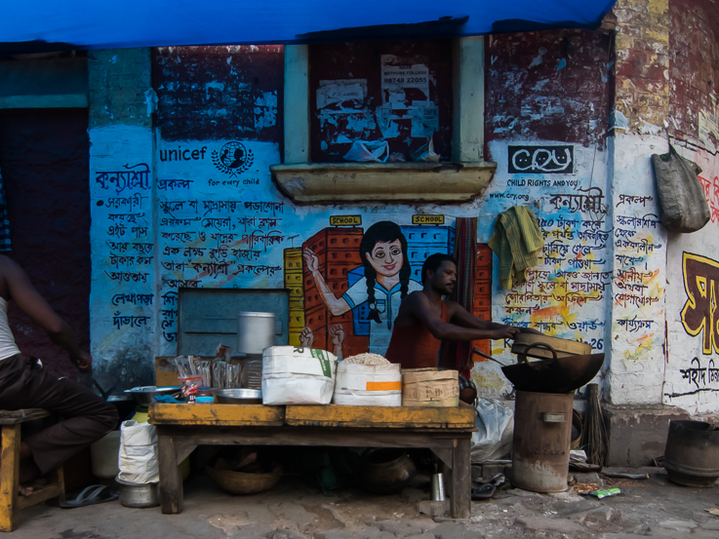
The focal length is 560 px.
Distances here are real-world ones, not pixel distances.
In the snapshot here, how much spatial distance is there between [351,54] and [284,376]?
11.4 ft

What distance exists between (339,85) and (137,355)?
3.20 meters

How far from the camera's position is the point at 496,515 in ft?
11.7

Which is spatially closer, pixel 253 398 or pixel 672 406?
pixel 253 398

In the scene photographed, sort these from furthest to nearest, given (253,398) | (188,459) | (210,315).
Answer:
(210,315), (188,459), (253,398)

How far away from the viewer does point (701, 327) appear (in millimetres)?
5540

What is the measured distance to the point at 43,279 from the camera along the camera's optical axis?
216 inches

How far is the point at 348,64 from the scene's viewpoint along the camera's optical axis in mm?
5507

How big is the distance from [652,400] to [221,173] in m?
4.48

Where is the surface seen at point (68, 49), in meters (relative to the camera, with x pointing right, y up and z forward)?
(-2.46, 1.87, 4.83)

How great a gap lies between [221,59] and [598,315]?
4272 millimetres

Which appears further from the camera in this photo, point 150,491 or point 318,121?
point 318,121

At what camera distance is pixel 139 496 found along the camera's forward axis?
147 inches

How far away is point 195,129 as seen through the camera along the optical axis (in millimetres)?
5400

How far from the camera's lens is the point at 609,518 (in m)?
3.52

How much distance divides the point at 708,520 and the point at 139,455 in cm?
365

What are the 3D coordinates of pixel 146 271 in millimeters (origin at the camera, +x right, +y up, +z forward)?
(-1984, -18, 5306)

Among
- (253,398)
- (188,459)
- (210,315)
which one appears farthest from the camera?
(210,315)

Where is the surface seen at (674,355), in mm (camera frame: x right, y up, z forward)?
(2976, -810, 5239)

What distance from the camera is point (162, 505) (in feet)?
11.8

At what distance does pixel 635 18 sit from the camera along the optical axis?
16.9ft

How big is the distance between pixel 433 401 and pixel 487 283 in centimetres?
196
